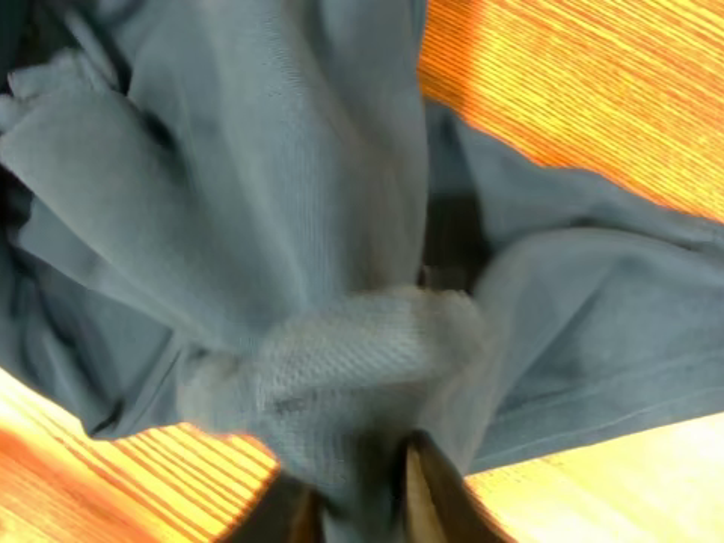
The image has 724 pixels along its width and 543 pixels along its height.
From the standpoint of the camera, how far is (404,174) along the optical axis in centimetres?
19.5

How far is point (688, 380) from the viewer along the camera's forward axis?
0.768 ft

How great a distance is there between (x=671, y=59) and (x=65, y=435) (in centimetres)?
39.3

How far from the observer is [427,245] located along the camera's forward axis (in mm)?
247

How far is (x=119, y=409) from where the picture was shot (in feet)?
0.947

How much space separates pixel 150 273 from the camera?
0.217 meters

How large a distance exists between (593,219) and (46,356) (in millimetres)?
301

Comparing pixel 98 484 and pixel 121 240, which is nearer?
pixel 121 240

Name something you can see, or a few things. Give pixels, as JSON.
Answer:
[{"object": "shirt", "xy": [270, 227]}]

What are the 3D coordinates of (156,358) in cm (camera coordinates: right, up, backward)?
(-11.9, -5.0, -28.4)

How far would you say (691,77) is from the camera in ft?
0.727

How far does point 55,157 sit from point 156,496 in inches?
8.02

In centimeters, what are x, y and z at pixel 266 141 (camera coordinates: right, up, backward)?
(-3.3, 4.6, -17.2)

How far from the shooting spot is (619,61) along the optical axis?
0.742 ft

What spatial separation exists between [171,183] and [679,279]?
24.2 cm

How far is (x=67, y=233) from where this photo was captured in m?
0.267

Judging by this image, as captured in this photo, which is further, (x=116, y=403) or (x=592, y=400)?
(x=116, y=403)

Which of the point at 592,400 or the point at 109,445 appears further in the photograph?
the point at 109,445
